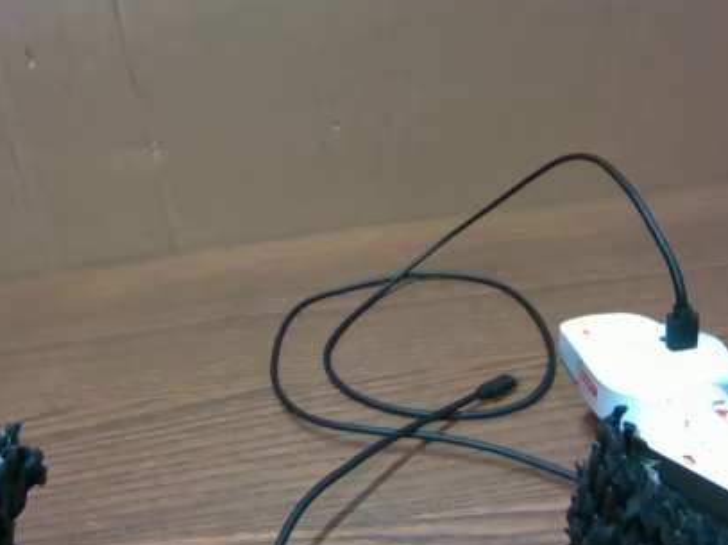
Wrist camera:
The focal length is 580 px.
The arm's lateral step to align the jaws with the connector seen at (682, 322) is 18.3 cm to the right.
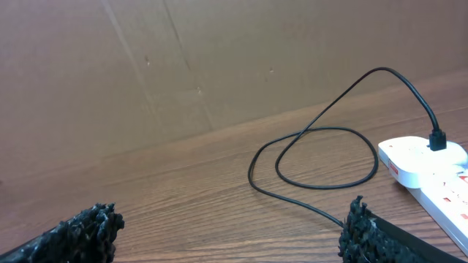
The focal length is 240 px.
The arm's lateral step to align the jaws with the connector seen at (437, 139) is 22.5 cm to the right.
